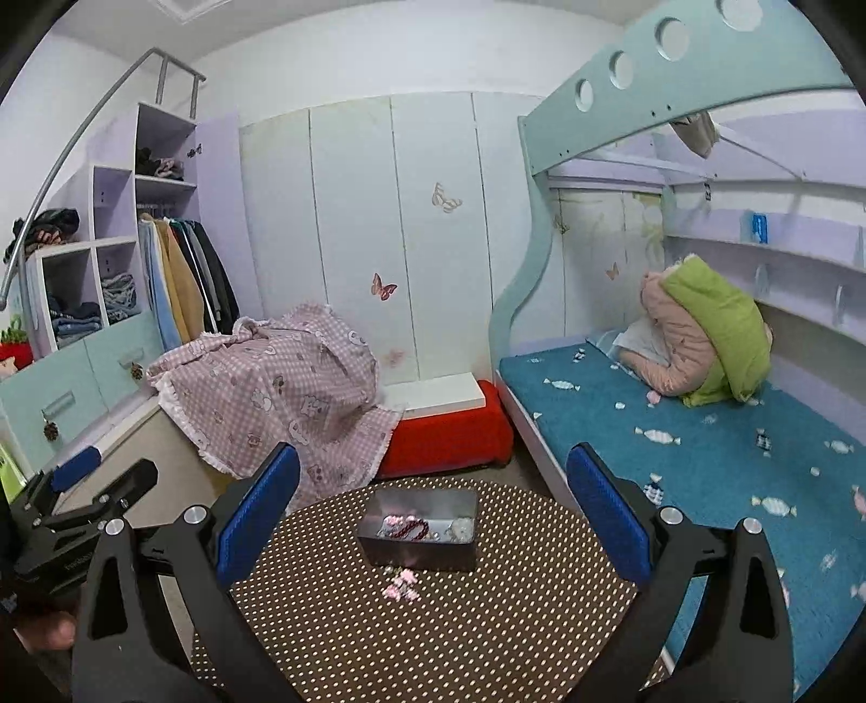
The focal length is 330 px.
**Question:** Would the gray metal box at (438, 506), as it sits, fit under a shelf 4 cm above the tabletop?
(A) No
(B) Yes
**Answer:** A

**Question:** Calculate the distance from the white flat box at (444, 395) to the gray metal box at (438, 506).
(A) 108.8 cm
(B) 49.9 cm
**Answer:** A

